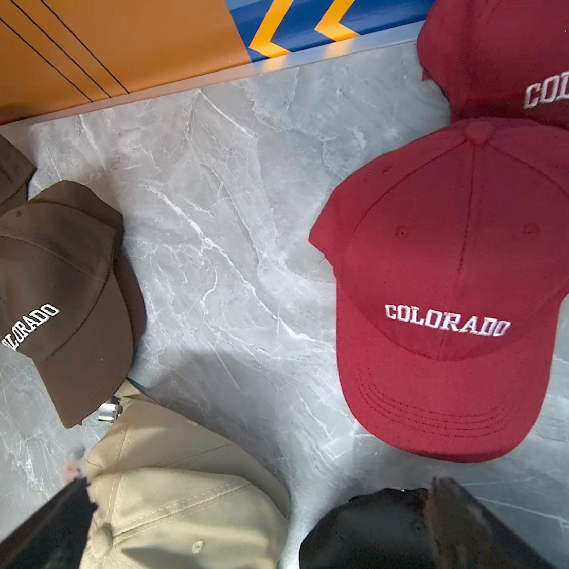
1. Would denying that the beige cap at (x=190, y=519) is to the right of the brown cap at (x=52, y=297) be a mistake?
yes
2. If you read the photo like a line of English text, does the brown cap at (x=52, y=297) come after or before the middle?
before
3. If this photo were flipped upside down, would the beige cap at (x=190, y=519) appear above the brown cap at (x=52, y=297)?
yes
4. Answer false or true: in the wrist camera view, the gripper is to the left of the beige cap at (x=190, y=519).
false
